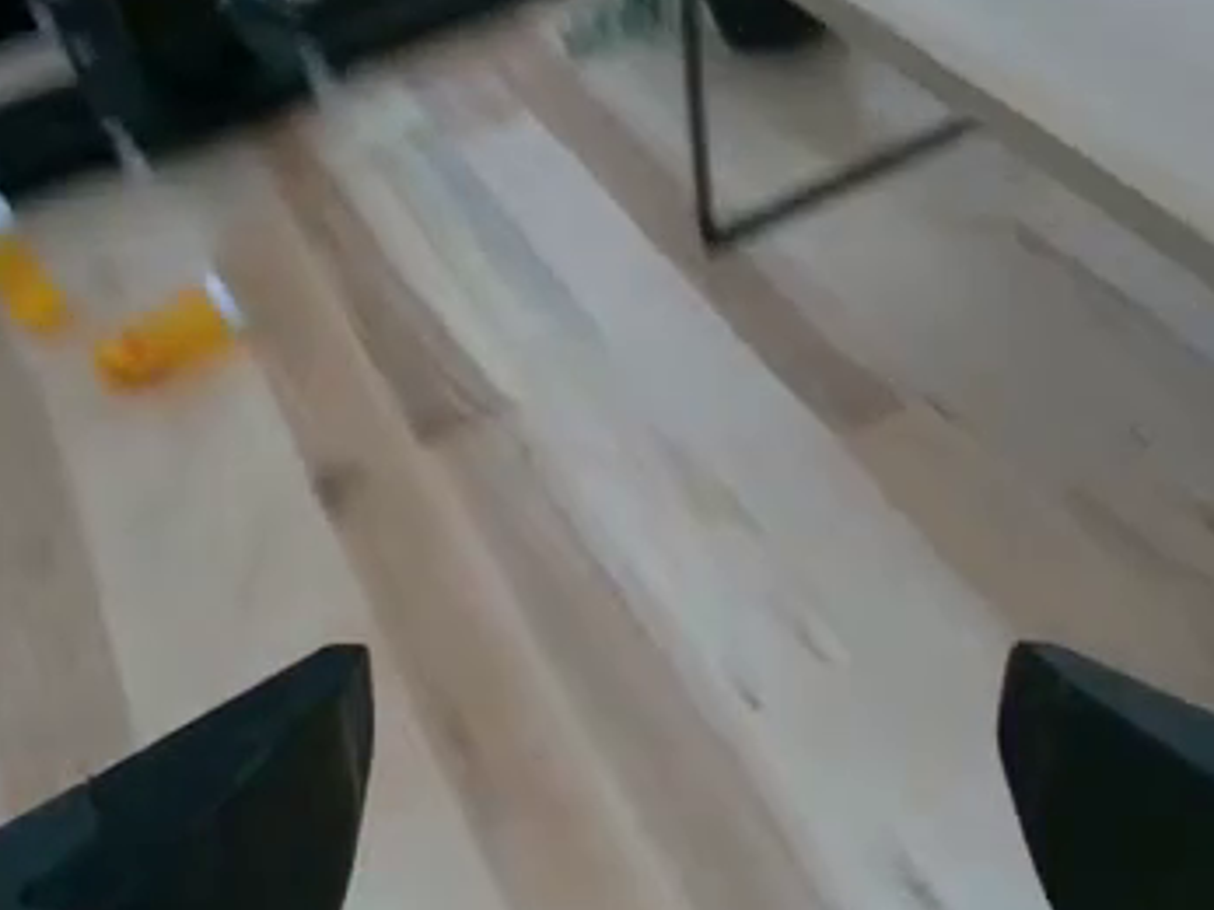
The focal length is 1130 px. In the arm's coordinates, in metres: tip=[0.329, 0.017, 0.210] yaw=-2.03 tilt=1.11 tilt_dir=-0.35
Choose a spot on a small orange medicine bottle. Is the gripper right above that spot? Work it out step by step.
Small orange medicine bottle: pixel (176, 337)
Where the gripper would land: below the image
Error right in the image: about -0.231 m
Error up in the image: about 0.321 m
Image right, in the arm's axes = (cos(yaw), sin(yaw)) = (cos(-2.03), sin(-2.03)) = (-0.443, -0.896)
Image up, in the arm's axes = (-sin(yaw), cos(yaw)) = (0.896, -0.443)
Move = error right * image right + error up * image up = -0.231 * (-0.443, -0.896) + 0.321 * (0.896, -0.443) = (0.390, 0.065) m
Target = tip + move = (0.329, 0.017) + (0.390, 0.065) = (0.719, 0.082) m
Distance to move = sqrt(0.390^2 + 0.065^2) = 0.395 m
Lined up (within 0.02 m)? 0.395 >= 0.02, so no
